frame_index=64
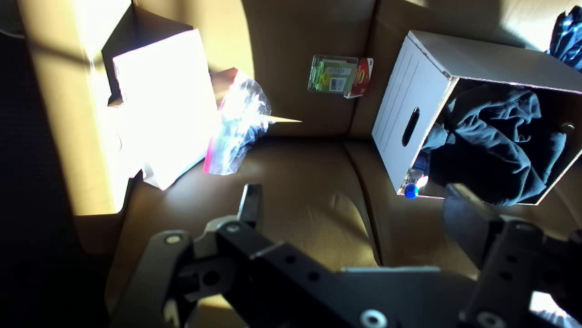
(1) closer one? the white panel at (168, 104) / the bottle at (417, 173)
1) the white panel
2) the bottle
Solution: 1
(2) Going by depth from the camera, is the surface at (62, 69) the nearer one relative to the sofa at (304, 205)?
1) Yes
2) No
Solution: 1
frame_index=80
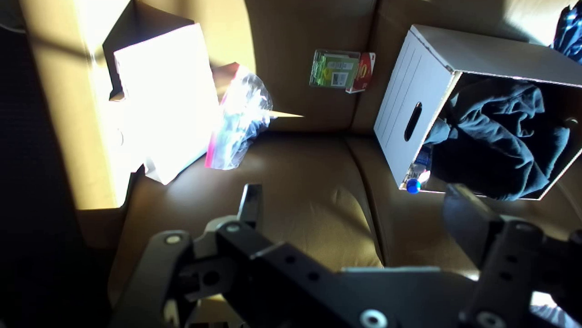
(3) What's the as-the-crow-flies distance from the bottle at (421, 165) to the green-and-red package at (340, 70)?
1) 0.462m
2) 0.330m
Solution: 2
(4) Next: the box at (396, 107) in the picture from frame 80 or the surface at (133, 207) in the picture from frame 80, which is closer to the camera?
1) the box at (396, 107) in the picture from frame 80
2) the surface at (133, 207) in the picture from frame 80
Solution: 2
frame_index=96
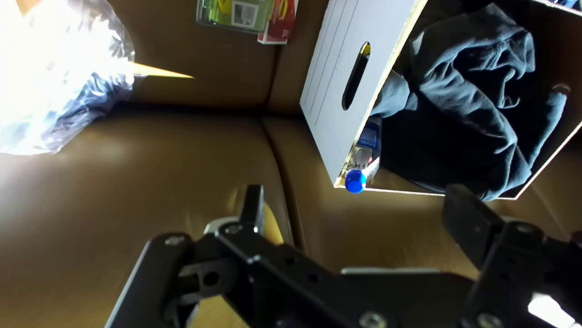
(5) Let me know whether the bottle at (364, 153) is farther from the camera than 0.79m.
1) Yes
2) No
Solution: 2
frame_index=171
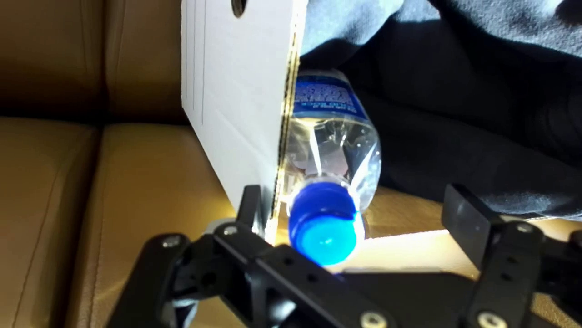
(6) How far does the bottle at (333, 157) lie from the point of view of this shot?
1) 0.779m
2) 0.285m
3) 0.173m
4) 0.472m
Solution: 3
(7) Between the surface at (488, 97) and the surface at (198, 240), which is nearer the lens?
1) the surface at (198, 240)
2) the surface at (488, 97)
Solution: 1
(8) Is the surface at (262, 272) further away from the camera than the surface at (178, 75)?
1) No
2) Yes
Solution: 1
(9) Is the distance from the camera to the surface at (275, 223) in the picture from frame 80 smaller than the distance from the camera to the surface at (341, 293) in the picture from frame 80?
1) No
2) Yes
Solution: 1
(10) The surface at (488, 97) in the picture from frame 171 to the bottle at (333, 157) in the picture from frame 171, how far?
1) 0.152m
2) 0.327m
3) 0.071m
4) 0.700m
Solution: 1
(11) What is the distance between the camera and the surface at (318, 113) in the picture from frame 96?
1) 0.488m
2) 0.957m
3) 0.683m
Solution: 3
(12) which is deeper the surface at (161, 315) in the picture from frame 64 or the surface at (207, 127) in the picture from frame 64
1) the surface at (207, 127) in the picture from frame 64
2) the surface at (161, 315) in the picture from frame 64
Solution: 1
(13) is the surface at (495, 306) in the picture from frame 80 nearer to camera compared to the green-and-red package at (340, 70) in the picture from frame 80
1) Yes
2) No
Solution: 1
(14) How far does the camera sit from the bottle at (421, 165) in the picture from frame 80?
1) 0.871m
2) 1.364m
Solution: 1
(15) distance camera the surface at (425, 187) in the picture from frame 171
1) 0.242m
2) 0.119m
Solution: 1
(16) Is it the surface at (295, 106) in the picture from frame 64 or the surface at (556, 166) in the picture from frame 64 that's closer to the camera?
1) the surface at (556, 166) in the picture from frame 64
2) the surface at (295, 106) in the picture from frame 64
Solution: 1
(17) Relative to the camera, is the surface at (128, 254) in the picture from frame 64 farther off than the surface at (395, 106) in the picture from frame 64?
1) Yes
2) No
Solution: 2
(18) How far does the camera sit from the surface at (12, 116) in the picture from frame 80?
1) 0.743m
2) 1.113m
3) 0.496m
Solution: 2
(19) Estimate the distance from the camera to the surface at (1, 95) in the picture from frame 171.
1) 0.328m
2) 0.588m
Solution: 1
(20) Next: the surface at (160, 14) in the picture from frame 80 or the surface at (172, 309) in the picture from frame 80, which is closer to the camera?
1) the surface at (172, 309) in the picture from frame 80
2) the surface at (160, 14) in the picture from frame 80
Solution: 1
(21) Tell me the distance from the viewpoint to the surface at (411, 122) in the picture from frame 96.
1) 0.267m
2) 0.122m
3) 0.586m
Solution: 3
